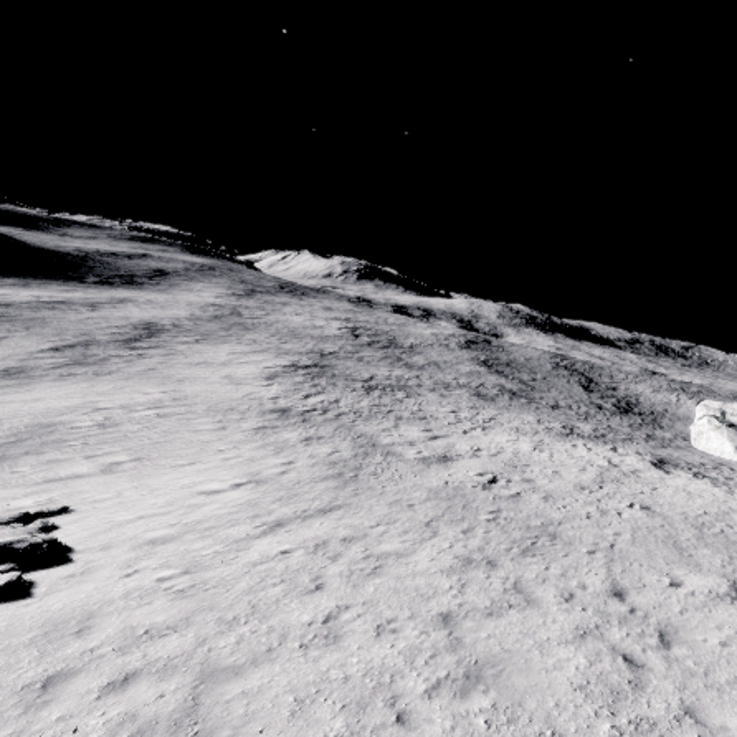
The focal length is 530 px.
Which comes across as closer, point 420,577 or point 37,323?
point 420,577

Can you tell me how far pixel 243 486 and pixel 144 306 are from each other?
66877 millimetres

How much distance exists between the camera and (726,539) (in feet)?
48.8

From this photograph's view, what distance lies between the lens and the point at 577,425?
147ft

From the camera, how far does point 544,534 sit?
14280 mm

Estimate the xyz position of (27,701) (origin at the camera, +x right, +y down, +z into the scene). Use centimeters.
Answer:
(-471, 466, 755)

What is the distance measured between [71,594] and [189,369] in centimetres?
3805

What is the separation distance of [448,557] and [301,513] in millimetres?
5098

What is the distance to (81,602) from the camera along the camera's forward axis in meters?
10.4

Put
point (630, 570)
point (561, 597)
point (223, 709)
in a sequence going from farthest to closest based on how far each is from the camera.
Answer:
1. point (630, 570)
2. point (561, 597)
3. point (223, 709)

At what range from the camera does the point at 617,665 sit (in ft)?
26.3

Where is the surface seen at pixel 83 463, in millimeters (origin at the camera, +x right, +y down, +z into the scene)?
(-11503, 3982, 22568)

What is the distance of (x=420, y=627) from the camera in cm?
908

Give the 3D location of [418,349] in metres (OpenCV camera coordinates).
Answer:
(7.64, -2.52, 77.40)

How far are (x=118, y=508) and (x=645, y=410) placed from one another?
6456 centimetres

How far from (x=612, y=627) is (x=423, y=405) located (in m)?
33.7

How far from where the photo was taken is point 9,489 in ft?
63.2

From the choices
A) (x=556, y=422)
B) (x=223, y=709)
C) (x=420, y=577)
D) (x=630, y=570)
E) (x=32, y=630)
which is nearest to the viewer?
(x=223, y=709)

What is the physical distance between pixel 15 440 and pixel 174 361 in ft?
78.1

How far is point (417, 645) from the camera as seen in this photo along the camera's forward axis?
852 cm

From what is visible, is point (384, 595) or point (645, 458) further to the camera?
point (645, 458)

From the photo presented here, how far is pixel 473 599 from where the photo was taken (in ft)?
33.5

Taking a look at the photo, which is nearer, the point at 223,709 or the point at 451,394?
the point at 223,709
